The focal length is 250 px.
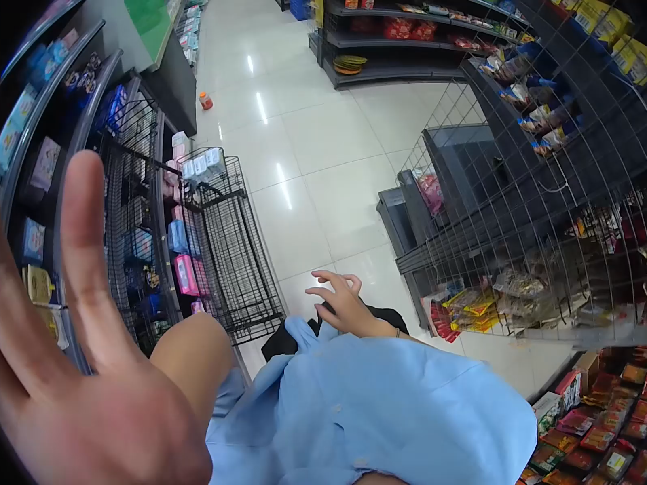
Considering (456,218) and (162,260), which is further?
(162,260)

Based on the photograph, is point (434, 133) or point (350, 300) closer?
point (350, 300)

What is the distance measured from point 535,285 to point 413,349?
0.571 meters

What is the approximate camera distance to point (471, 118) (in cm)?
50.5

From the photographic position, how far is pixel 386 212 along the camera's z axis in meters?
1.408

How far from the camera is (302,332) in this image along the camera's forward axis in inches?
20.13

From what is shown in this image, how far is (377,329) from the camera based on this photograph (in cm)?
39.2

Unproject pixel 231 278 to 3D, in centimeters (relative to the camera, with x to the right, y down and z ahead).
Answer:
(-44.0, 16.8, 111.5)

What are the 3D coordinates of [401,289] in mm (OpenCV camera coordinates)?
(472, 286, 1445)

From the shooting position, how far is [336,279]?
44.3 cm

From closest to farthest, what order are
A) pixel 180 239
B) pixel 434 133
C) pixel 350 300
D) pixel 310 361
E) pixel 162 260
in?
pixel 310 361, pixel 350 300, pixel 434 133, pixel 162 260, pixel 180 239

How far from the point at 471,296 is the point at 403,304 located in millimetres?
610

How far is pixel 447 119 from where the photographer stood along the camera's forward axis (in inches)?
23.82

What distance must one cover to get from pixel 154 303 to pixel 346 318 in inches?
31.15

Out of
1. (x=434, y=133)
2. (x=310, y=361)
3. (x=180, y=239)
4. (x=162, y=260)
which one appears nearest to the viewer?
(x=310, y=361)

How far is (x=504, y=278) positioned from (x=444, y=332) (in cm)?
56.9

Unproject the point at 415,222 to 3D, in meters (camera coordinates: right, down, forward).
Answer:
(0.420, -0.096, 1.086)

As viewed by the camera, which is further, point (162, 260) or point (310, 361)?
point (162, 260)

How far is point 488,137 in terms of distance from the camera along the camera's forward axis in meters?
0.483

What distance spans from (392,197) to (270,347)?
3.475ft

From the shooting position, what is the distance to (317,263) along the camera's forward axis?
56.97 inches

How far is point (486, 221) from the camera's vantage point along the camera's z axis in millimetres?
578

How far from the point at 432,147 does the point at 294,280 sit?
42.43 inches
